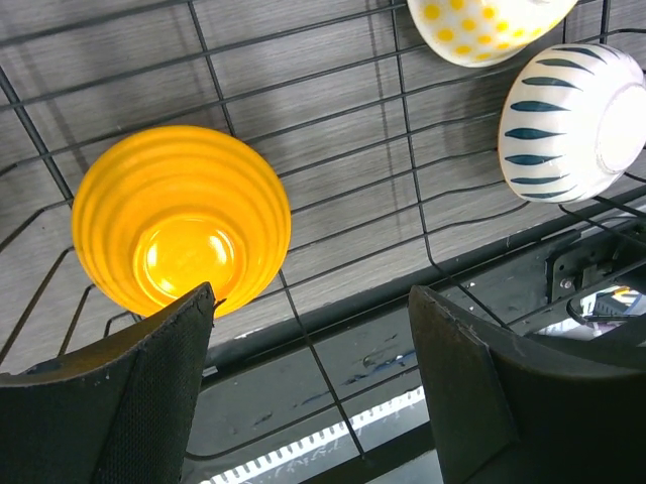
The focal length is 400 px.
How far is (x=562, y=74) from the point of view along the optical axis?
24.1cm

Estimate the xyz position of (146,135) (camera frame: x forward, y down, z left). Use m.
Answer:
(0.205, -0.057, 0.092)

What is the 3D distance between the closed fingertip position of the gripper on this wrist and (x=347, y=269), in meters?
0.18

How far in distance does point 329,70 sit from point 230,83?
2.55 inches

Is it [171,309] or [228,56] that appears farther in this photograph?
[228,56]

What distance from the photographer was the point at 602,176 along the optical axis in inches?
10.06

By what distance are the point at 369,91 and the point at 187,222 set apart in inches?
6.27

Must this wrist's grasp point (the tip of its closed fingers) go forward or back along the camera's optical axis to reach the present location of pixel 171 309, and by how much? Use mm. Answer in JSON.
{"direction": "back", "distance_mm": 33}

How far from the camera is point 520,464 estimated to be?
0.07 meters

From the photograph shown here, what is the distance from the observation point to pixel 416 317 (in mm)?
140

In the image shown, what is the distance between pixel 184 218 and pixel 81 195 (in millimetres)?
66

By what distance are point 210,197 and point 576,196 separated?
0.24 metres

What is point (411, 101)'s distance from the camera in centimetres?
28.6

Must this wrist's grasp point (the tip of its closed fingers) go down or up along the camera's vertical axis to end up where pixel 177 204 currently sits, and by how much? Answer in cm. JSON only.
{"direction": "up", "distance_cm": 3.8}

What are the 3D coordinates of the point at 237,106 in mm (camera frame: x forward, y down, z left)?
(250, -87, 55)

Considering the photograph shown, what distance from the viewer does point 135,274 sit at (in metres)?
0.20

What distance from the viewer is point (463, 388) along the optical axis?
96 mm

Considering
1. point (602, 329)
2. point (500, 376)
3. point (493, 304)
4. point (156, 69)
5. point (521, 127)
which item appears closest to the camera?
point (500, 376)

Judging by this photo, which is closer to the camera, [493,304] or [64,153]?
[64,153]

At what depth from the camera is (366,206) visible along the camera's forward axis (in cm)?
30.8

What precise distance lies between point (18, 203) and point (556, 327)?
50.4cm

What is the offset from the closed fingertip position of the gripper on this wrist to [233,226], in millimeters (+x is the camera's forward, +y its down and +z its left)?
(53, -27, 43)

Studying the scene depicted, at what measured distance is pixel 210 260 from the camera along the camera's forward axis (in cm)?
20.3

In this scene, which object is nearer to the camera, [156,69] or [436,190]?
[156,69]

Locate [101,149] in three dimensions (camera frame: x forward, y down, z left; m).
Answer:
(0.236, -0.057, 0.133)

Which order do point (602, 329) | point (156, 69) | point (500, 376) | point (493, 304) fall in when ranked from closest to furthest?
point (500, 376) → point (156, 69) → point (493, 304) → point (602, 329)

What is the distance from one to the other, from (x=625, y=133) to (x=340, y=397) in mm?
306
